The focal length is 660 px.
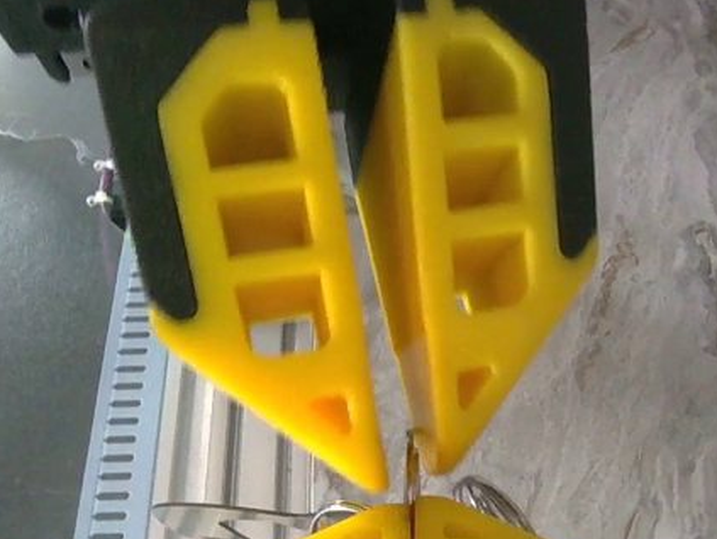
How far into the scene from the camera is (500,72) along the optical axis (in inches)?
3.39

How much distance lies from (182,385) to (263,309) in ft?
1.118

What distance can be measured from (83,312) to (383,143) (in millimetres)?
384

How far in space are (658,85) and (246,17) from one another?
1.706 ft

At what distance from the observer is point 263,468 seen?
385 mm

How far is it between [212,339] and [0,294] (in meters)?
0.419

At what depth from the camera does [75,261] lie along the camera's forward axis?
1.491ft

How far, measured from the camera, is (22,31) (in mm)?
108

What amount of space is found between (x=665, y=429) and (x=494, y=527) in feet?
1.174

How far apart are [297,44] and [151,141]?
0.068 feet

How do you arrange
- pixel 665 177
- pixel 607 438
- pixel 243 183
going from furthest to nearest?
pixel 665 177 → pixel 607 438 → pixel 243 183

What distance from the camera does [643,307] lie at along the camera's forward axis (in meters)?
0.426

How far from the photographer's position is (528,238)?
88 millimetres

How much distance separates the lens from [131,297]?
1.451 feet

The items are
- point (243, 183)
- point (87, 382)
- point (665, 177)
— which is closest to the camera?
point (243, 183)

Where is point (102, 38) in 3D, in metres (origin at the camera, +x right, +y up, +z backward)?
(-0.029, 0.026, -0.077)

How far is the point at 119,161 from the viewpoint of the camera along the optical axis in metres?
0.079

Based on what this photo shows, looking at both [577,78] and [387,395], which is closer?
[577,78]

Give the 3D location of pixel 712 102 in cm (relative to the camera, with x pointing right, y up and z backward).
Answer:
(28.2, 13.3, -50.8)

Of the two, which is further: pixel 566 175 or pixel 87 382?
pixel 87 382

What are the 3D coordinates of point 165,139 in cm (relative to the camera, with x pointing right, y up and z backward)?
(-2.2, 1.5, -7.9)

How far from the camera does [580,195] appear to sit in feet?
0.289

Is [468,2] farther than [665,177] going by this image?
No
